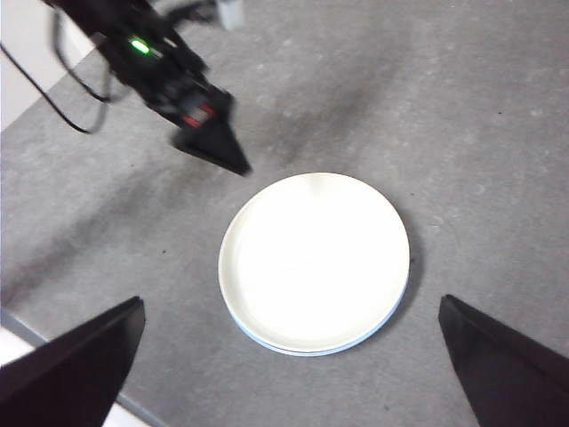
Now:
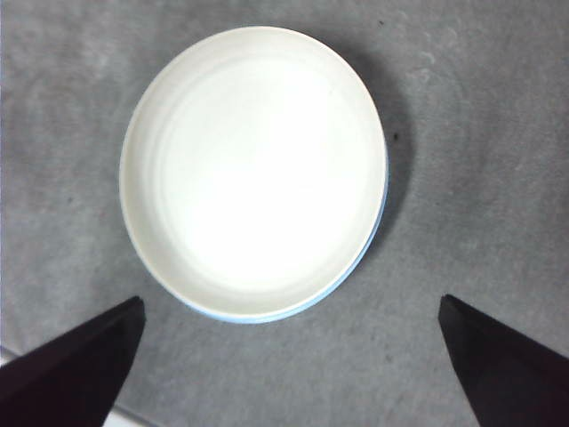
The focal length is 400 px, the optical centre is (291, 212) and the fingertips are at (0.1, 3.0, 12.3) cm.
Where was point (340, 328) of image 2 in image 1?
[354, 380]
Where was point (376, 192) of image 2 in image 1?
[399, 280]
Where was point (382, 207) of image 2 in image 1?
[401, 295]
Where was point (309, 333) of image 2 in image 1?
[329, 380]
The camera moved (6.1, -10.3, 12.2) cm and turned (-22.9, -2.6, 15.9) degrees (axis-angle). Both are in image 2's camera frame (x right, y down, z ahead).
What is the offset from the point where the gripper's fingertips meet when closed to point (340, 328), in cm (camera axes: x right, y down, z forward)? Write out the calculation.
In image 1: (354, 380)
Lens distortion: small
Corrected for the turn = (354, 380) rotated by (22.9, 2.6, -15.9) degrees = (387, 190)
Shift in y = 190 - 328 = -138 px
Pixels from centre = 190 - 212 = -22 px
Depth = (focal length · move down - pixels from centre · move ahead) / shift = (400 · (-10.3) - (-22) · 12.2) / (-138) = (-4120 - (-268.4)) / (-138) = -3851.6 / (-138) = 27.9 cm
Right of the camera = (x - centre x) · depth / focal length = (340 - 291) · 27.9 / 400 = 3.4 cm
Down from the camera = (y - centre y) · depth / focal length = (328 - 212) · 27.9 / 400 = 8.1 cm
Offset = (right, down, depth) - fingertips = (3.4, 8.1, 27.9) - (0.1, 3.0, 12.3) = (3.3, 5.1, 15.6) cm
Between the fingers? no
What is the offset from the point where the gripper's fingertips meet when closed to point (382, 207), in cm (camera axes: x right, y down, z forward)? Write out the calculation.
In image 1: (401, 295)
Lens distortion: small
Corrected for the turn = (401, 295) rotated by (22.9, 2.6, -15.9) degrees = (419, 98)
Shift in y = 98 - 207 = -109 px
Pixels from centre = 98 - 212 = -114 px
Depth = (focal length · move down - pixels from centre · move ahead) / shift = (400 · (-10.3) - (-114) · 12.2) / (-109) = (-4120 - (-1390.8)) / (-109) = -2729.2 / (-109) = 25.0 cm
Right of the camera = (x - centre x) · depth / focal length = (382 - 291) · 25.0 / 400 = 5.7 cm
Down from the camera = (y - centre y) · depth / focal length = (207 - 212) · 25.0 / 400 = -0.3 cm
Offset = (right, down, depth) - fingertips = (5.7, -0.3, 25.0) - (0.1, 3.0, 12.3) = (5.6, -3.3, 12.7) cm
Between the fingers? no
